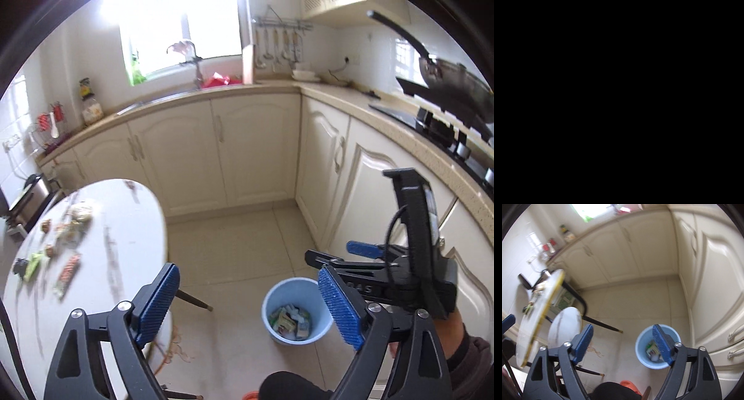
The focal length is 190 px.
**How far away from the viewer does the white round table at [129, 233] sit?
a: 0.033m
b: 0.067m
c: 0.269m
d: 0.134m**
c

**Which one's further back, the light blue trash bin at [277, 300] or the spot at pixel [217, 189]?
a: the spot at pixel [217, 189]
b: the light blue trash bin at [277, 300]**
a

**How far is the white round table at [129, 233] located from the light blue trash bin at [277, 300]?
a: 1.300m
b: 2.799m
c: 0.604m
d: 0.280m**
c

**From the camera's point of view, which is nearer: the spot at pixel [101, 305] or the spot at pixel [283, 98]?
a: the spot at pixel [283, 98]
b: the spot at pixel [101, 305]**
b

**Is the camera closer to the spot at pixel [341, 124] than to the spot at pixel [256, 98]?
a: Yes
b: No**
a

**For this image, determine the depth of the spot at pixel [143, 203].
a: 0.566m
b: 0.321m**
b

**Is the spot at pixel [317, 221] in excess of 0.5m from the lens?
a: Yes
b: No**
a

